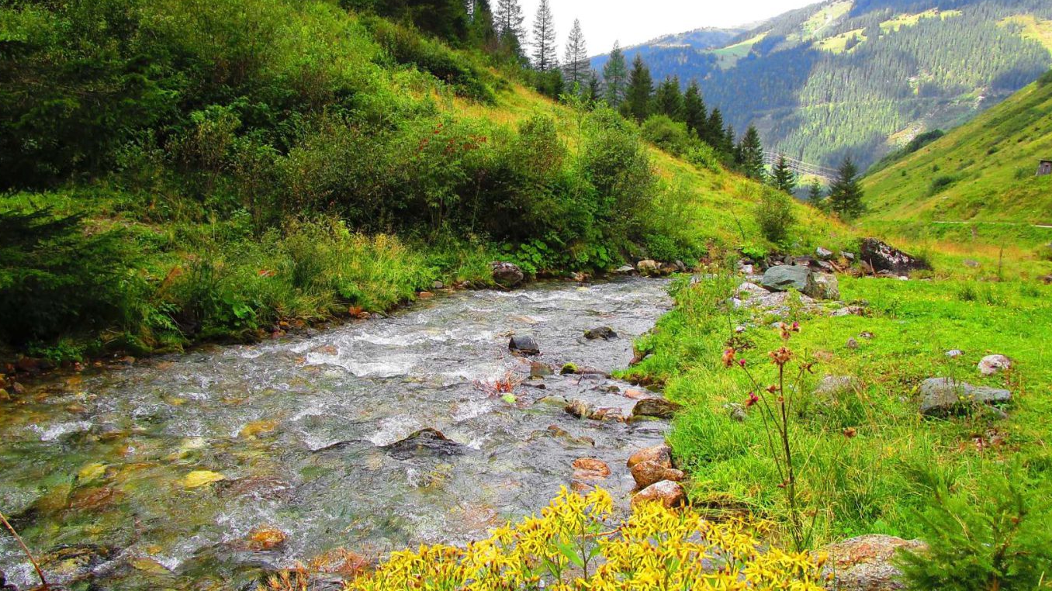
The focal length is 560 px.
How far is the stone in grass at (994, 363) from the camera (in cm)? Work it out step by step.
Endpoints: (977, 368), (1010, 359)
Physical size ≈ 35.7 cm
Size in pixels = √((1010 − 977)² + (368 − 359)²) = 34 px
Distance = focal length × physical size / size in pixels = 560 × 35.7 / 34 = 588.0 cm
